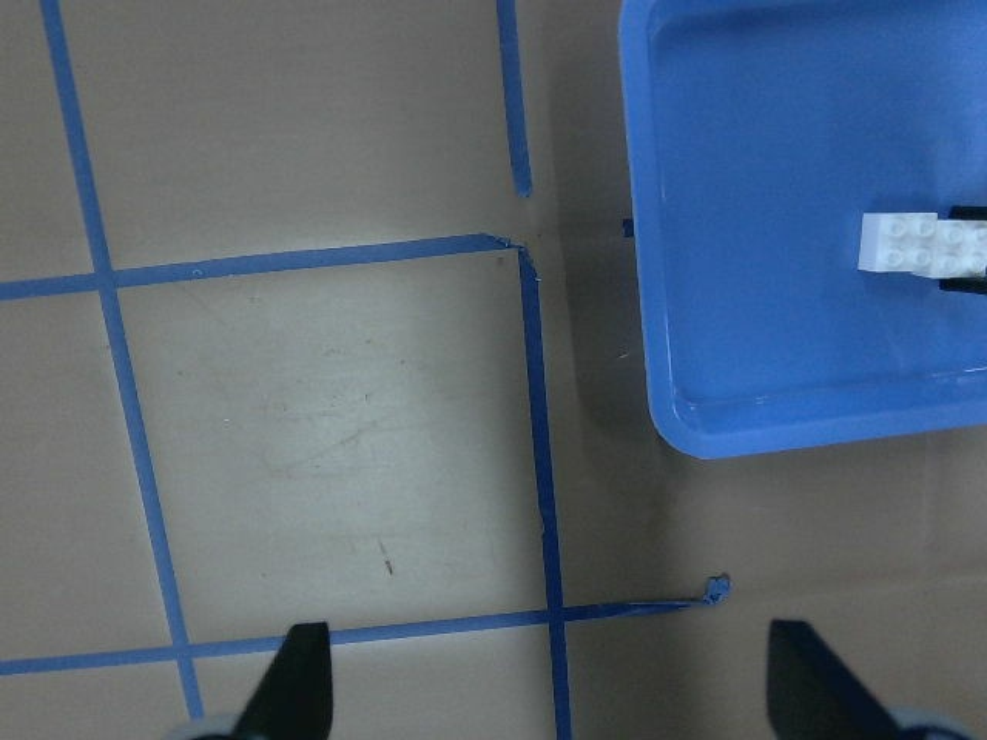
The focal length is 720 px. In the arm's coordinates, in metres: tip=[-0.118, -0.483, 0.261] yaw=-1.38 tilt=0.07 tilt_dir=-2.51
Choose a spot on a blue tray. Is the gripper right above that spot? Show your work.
Blue tray: pixel (782, 116)
Where the gripper would land: (507, 389)
Gap right in the picture ≈ 0.156 m
Gap up in the picture ≈ 0.151 m
Picture right, in the arm's axes = (cos(yaw), sin(yaw)) = (cos(-1.38), sin(-1.38)) = (0.190, -0.982)
Picture up, in the arm's axes = (-sin(yaw), cos(yaw)) = (0.982, 0.190)
Move = gap right × picture right + gap up × picture up = 0.156 × (0.190, -0.982) + 0.151 × (0.982, 0.190) = (0.178, -0.125) m
Target = tip + move = (-0.118, -0.483) + (0.178, -0.125) = (0.060, -0.608) m
Length of the move = √(0.178² + (-0.125)²) = 0.218 m
Lined up (within 0.02 m)? 0.218 ≥ 0.02, so no
